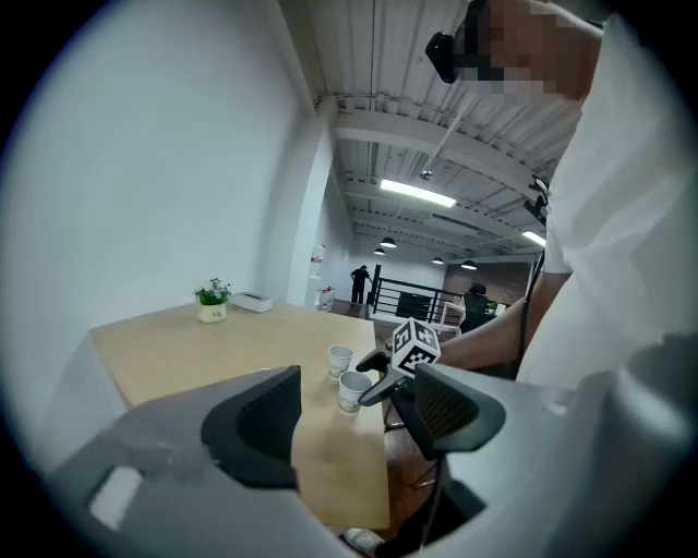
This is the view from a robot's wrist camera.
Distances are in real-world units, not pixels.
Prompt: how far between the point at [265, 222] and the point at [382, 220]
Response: roughly 3.54 meters

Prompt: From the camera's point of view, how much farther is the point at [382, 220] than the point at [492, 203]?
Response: roughly 1.81 meters

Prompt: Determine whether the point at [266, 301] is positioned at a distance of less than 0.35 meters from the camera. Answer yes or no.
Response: no

